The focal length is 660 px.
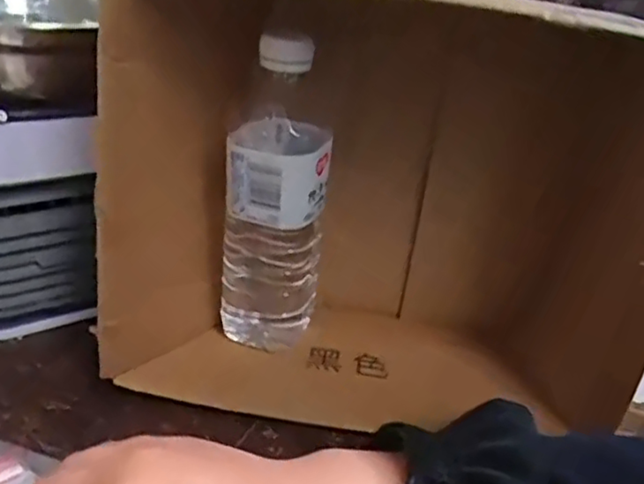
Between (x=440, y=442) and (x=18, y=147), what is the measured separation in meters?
0.321

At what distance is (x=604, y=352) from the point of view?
0.622 metres

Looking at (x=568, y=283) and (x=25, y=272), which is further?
(x=568, y=283)

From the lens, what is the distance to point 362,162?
20.12 inches

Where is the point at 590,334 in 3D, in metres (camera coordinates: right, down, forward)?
(0.245, 0.084, 0.602)

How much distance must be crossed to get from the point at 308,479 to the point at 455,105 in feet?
0.733

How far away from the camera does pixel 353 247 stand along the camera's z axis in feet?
1.963

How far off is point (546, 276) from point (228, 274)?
0.865 feet

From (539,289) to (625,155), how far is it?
0.202 metres

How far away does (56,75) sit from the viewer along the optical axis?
42.1 cm

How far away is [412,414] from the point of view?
1.428 ft

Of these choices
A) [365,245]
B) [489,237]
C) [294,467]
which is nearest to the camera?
[294,467]

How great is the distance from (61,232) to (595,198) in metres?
0.359

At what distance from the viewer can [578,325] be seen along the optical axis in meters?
0.594

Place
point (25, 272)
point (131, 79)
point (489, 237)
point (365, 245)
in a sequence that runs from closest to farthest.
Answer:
point (131, 79), point (25, 272), point (489, 237), point (365, 245)

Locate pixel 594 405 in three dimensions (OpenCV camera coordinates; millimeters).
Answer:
(280, 168, 678)

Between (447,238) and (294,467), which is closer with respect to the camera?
(294,467)

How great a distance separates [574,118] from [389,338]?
214 millimetres

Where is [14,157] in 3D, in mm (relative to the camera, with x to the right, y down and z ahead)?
(-202, -55, 432)

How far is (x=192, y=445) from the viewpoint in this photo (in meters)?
0.313

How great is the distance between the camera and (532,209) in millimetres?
459

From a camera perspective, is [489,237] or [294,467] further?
[489,237]

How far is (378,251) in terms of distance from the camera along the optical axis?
59.4 cm
